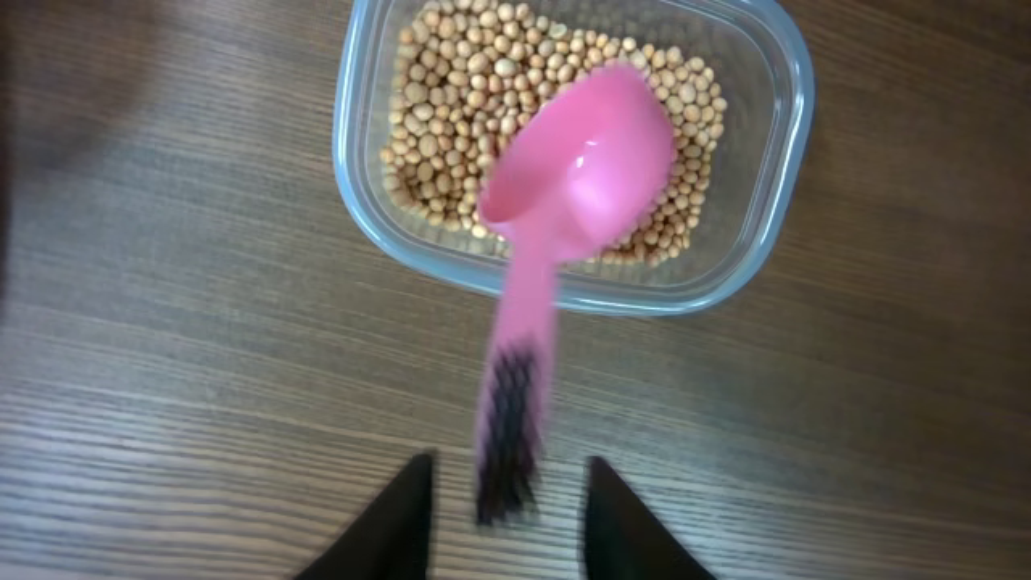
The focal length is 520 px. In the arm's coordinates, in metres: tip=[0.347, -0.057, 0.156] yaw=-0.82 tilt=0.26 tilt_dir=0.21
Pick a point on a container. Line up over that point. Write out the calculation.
Container: at (738, 33)
Where the gripper would land: (464, 291)
Offset right in the picture ≈ 0.093 m
Offset up in the picture ≈ 0.104 m
Picture right, in the arm's axes = (cos(yaw), sin(yaw)) = (cos(-0.82), sin(-0.82)) = (0.682, -0.731)
Picture up, in the arm's axes = (-sin(yaw), cos(yaw)) = (0.731, 0.682)
Move = offset right × picture right + offset up × picture up = 0.093 × (0.682, -0.731) + 0.104 × (0.731, 0.682) = (0.139, 0.003) m
Goal = tip + move = (0.347, -0.057) + (0.139, 0.003) = (0.486, -0.054) m
Distance to move = √(0.139² + 0.003²) = 0.139 m
Lined up to begin with (within 0.02 m)? 0.139 ≥ 0.02, so no
